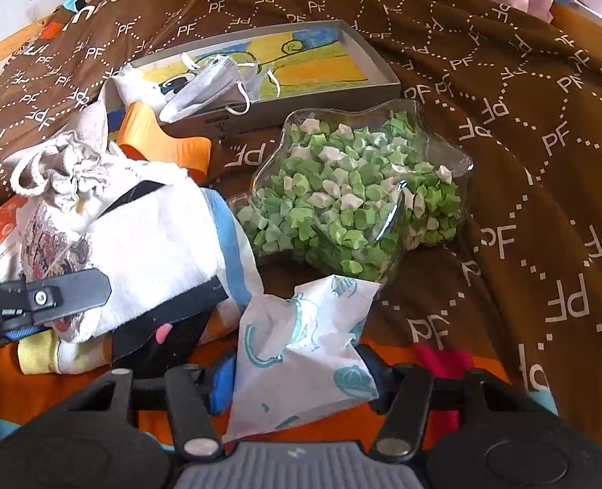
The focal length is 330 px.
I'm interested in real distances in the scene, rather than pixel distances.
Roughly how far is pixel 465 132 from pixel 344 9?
37.7 centimetres

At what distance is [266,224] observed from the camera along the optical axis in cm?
20.7

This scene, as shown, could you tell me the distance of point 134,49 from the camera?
1.484 feet

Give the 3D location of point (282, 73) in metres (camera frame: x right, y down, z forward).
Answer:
(-0.024, -0.225, 0.389)

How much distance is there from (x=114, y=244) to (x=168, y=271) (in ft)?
0.106

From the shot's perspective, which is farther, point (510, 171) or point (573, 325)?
point (510, 171)

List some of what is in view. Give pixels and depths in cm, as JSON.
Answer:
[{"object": "brown PF-print blanket", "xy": [536, 142], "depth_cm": 23.2}, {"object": "shallow grey box lid", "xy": [377, 76], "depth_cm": 33.9}]

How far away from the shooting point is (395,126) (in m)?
0.221

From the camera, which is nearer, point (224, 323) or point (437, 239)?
point (224, 323)

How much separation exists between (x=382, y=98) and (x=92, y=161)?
26.2 centimetres

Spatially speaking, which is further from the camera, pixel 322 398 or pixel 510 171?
pixel 510 171

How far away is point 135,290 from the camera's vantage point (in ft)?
0.499

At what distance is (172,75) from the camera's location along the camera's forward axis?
16.91 inches

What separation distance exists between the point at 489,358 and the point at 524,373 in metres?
0.023

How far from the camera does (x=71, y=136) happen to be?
15.8 cm

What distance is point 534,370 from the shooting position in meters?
0.128

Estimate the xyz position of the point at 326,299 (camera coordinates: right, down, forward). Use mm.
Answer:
(10, 22, 130)

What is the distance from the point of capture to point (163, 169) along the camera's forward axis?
207 mm
